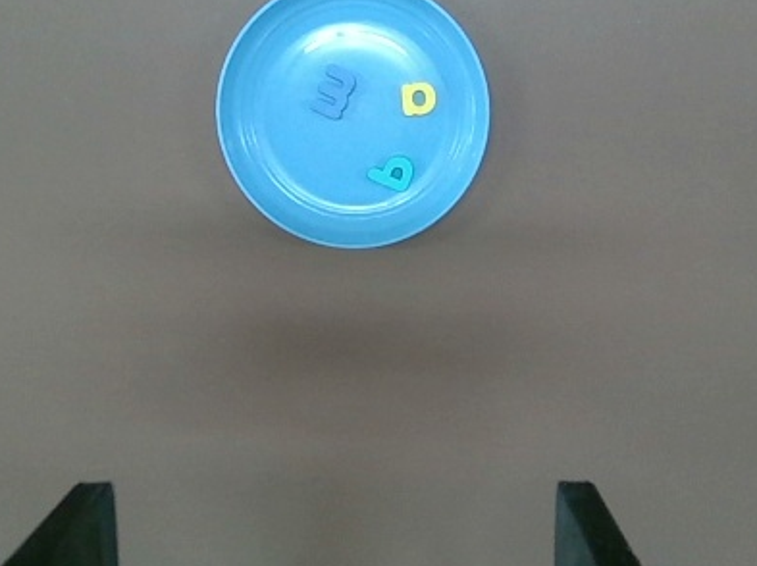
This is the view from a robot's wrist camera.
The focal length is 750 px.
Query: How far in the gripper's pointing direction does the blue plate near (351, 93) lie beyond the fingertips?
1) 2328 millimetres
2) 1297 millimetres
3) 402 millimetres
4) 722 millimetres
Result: 3
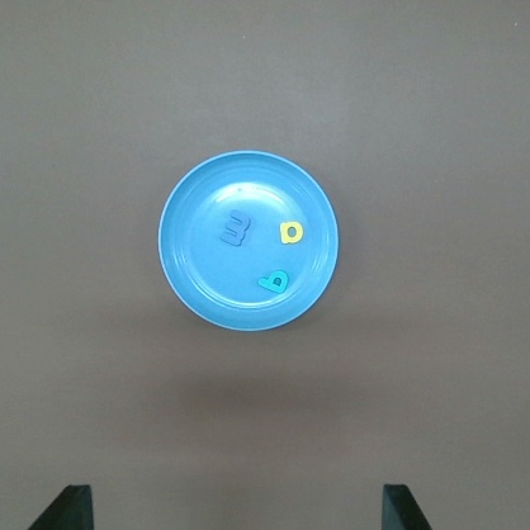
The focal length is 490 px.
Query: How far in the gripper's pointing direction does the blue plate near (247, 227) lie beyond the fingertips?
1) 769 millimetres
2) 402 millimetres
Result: 2
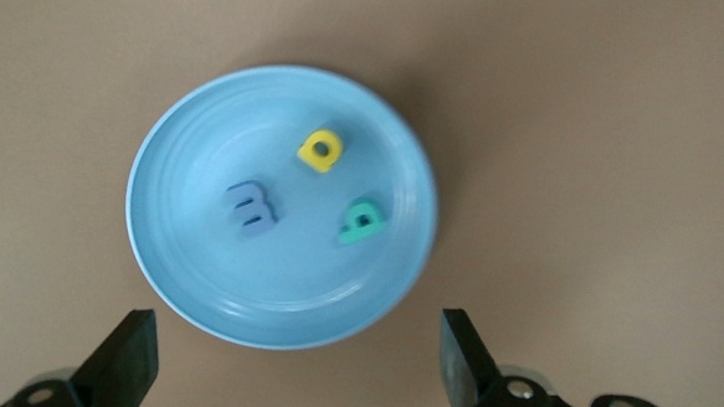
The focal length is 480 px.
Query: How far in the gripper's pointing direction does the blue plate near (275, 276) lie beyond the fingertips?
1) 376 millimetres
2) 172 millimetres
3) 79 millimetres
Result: 2
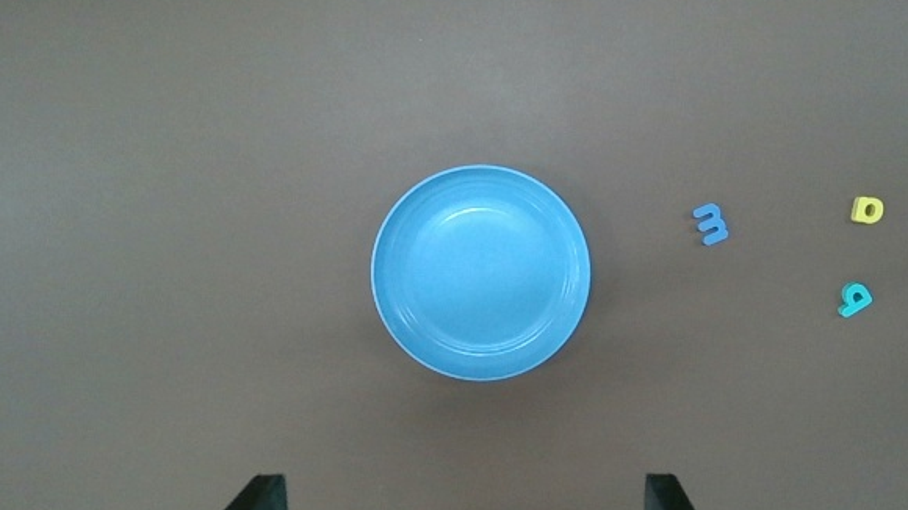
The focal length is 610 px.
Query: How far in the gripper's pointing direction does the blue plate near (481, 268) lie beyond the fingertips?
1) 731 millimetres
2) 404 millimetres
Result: 2
